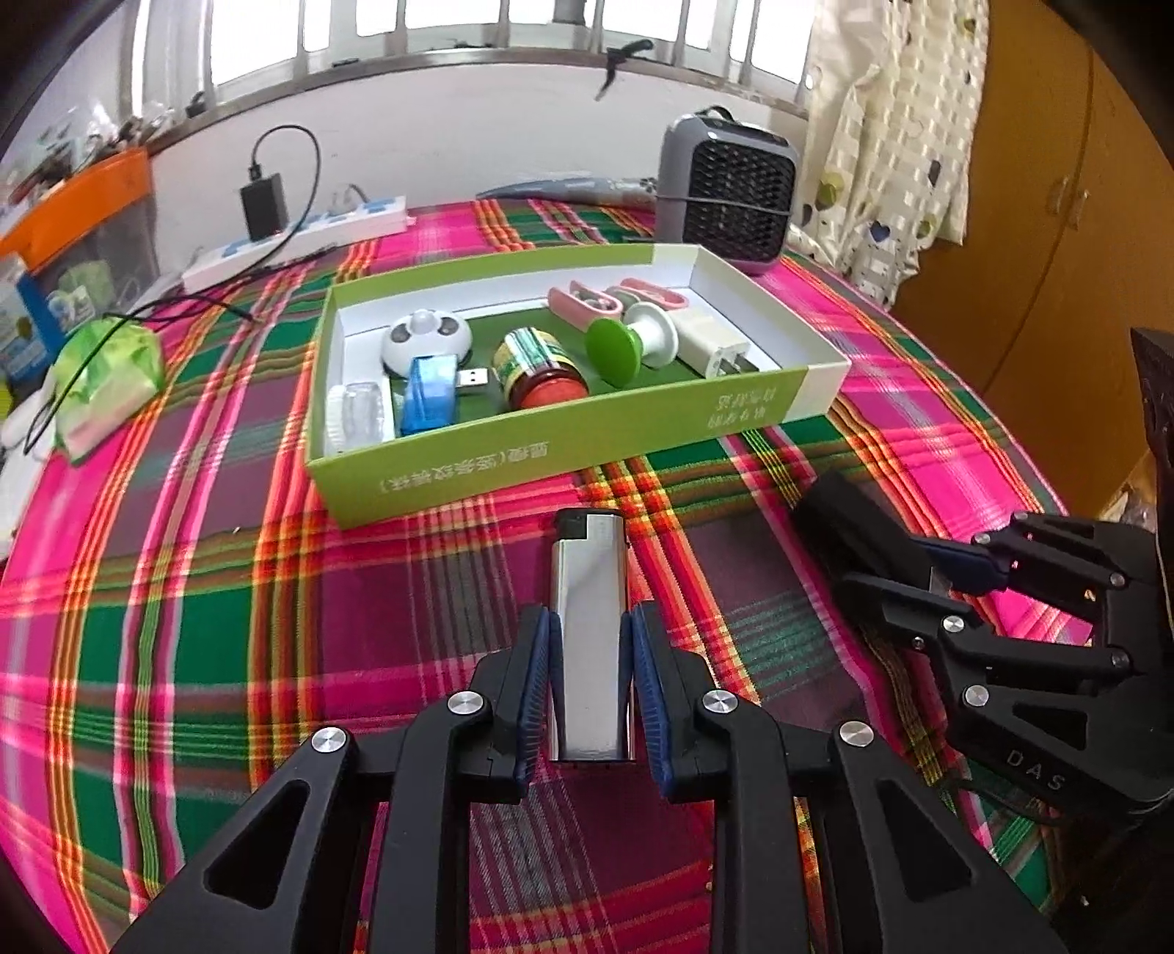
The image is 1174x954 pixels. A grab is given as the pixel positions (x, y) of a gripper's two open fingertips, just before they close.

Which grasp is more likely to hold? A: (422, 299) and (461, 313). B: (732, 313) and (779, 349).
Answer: A

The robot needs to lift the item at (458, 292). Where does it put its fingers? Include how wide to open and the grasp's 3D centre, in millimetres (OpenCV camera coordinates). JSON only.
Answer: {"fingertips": [[294, 386], [379, 365]], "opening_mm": 46, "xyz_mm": [-121, -60, 191]}

